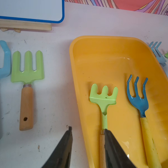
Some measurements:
Query: How far should I advance the hand so its fingertips are level with the yellow handle located at column 149, row 141?
Result: 3.1 inches
Query: In gripper terms, how much left/right and up/down until the tool tip points at the yellow handle located at column 149, row 141?
Result: right by 5.8 inches and down by 5.1 inches
